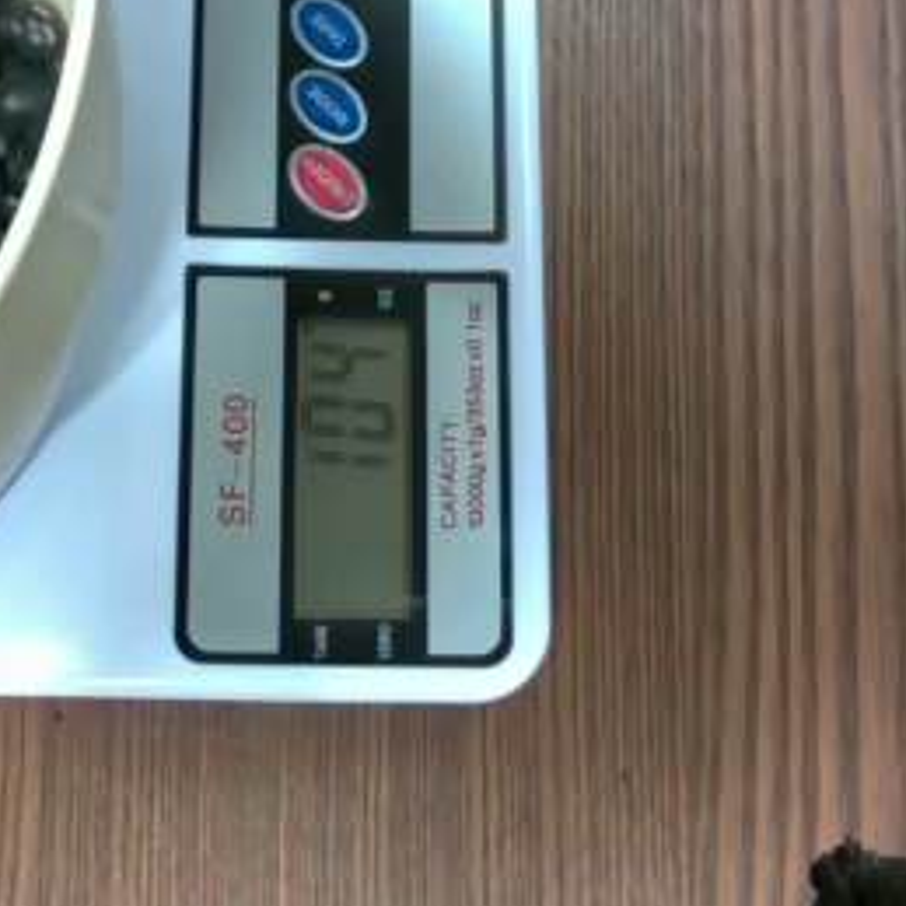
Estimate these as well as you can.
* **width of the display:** 0.020 metres.
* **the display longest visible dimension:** 0.052 metres.
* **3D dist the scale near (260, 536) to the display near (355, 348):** 0.036 metres.
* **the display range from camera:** 0.196 metres.
